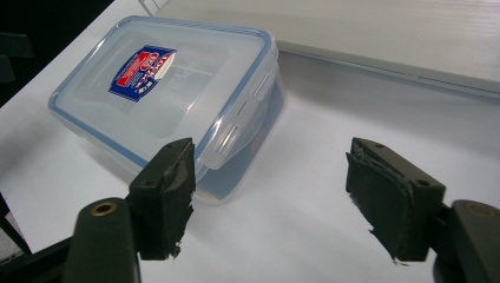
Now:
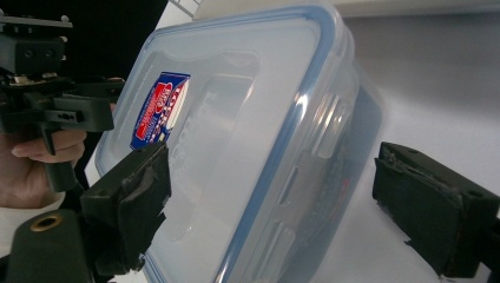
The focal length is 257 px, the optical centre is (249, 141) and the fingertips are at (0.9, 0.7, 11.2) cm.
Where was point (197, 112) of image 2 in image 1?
[183, 71]
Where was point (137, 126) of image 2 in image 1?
[117, 78]
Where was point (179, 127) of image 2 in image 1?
[167, 79]
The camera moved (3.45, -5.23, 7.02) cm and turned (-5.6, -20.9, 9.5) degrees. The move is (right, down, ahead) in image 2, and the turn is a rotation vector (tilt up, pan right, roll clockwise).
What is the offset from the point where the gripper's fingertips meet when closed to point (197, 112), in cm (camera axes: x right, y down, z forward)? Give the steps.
In image 1: (183, 71)
Lens distortion: small
Without the rotation = (183, 71) rotated by (5.6, 20.9, -9.5) degrees = (265, 50)
Shift in x = 265 − 197 = 68 px
Pixels from centre = 265 − 249 = 16 px
Depth = (focal length × move right − pixels from centre × move ahead) ÷ shift = (257 × 3.45 − 16 × 7.02) ÷ 68 = (886.65 − 112.32) ÷ 68 = 774.33 ÷ 68 = 11.4 cm
Right of the camera = (x − centre x) × depth ÷ focal length = (197 − 249) × 11.4 ÷ 257 = -2.3 cm
Down from the camera = (y − centre y) × depth ÷ focal length = (112 − 141) × 11.4 ÷ 257 = -1.3 cm
Offset = (right, down, depth) − fingertips = (-2.3, -1.3, 11.4) − (0.9, 0.7, 11.2) = (-3.2, -2.0, 0.2) cm
Would closing now pinch that exact spot? maybe
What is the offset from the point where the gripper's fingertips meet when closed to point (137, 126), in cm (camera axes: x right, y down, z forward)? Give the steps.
In image 1: (117, 78)
Lens distortion: small
Without the rotation = (117, 78) rotated by (5.6, 20.9, -9.5) degrees = (209, 73)
Shift in x = 209 − 137 = 72 px
Pixels from centre = 209 − 249 = -40 px
Depth = (focal length × move right − pixels from centre × move ahead) ÷ shift = (257 × 3.45 − (-40) × 7.02) ÷ 72 = (886.65 − (-280.8)) ÷ 72 = 1167.45 ÷ 72 = 16.2 cm
Right of the camera = (x − centre x) × depth ÷ focal length = (137 − 249) × 16.2 ÷ 257 = -7.1 cm
Down from the camera = (y − centre y) × depth ÷ focal length = (126 − 141) × 16.2 ÷ 257 = -0.9 cm
Offset = (right, down, depth) − fingertips = (-7.1, -0.9, 16.2) − (0.9, 0.7, 11.2) = (-8.0, -1.6, 5.0) cm
Would closing now pinch that exact spot? no
